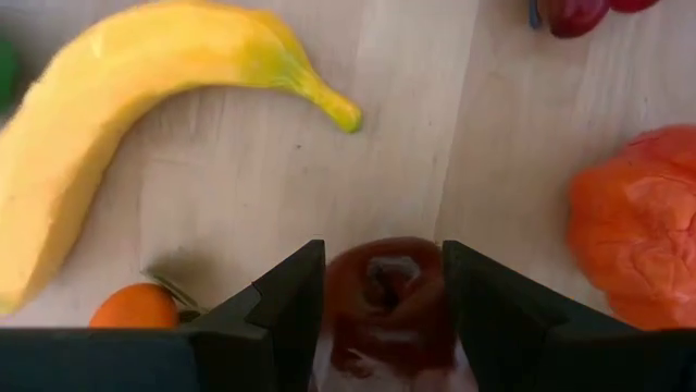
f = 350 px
If a marble started at the crinkled orange fruit @ (642,228) and rolled straight toward the right edge of the photo, would it cross the photo's centre line? -> no
From the viewpoint of someone standing in front of the camera but facing toward the lens, on which side, left or right, does the yellow banana @ (129,109) sit relative to the dark red apple @ (383,294)? -> right
From this camera angle, which side of the crinkled orange fruit @ (642,228) should you search to find the yellow banana @ (129,109): left or right? -> left
If the picture were mirrored top-to-bottom, would the crinkled orange fruit @ (642,228) then sit nearer the bottom edge than the dark red apple @ (383,294)? -> yes
